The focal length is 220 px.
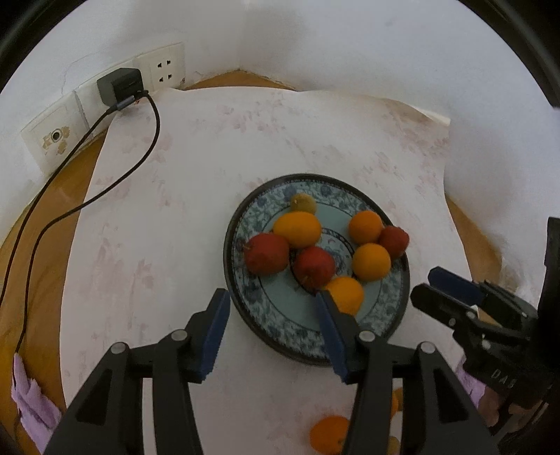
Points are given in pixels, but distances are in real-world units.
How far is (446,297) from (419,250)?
0.142 meters

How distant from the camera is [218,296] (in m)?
0.109

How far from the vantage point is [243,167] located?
221 mm

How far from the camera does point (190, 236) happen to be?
0.176 m

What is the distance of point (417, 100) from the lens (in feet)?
0.740

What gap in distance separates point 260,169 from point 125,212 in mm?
149

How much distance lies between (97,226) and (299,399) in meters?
0.237

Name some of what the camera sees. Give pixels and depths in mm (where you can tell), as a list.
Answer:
- wooden counter [45,224]
- pale flowered sheet [174,245]: 169 mm
- lilac cloth [31,402]

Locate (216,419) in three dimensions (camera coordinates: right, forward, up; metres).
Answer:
(-0.041, 0.113, -0.135)

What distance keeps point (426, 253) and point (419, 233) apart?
3.0 centimetres

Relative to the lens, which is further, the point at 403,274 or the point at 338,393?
the point at 403,274

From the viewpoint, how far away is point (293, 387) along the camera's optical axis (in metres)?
0.136

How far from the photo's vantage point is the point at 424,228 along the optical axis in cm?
24.2

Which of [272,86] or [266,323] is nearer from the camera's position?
[266,323]

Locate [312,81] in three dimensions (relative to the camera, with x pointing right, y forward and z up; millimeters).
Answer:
(76, 311, 291)

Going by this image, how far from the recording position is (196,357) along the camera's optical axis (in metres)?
0.065

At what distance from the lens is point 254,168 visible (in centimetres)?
22.4

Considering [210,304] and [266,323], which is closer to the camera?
[210,304]
